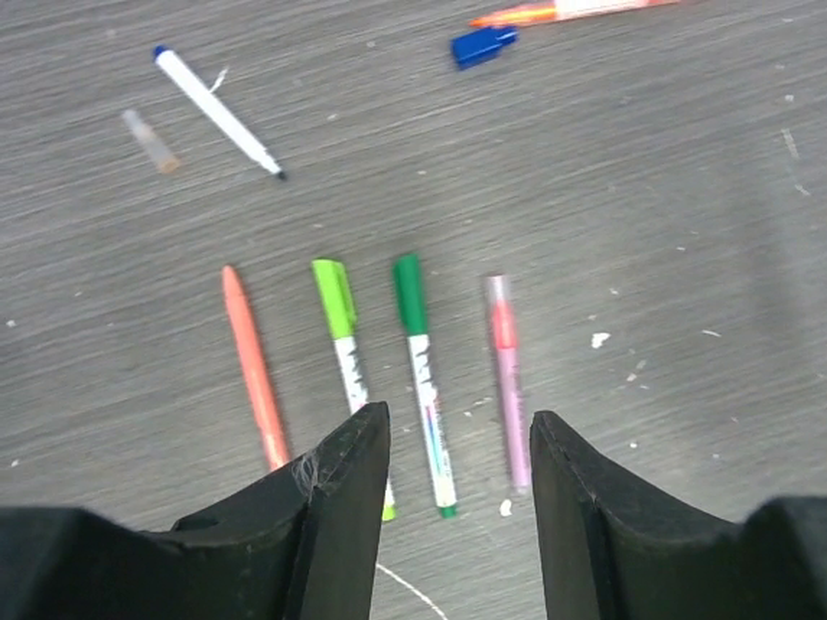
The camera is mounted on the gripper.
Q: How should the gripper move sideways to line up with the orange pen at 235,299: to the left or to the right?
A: left
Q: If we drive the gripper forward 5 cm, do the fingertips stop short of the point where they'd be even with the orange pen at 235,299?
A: yes
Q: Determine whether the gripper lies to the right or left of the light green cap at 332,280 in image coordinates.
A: right
